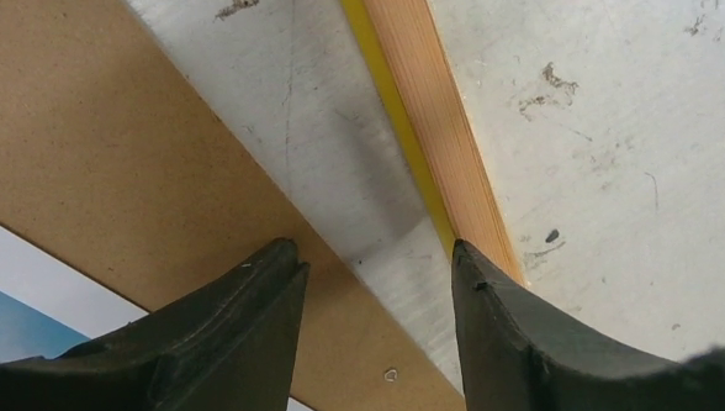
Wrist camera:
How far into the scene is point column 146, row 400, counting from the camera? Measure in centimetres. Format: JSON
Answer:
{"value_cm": 6.0}
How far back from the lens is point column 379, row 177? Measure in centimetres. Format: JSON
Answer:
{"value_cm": 15.8}
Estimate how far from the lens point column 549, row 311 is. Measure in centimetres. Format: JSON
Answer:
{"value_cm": 9.1}
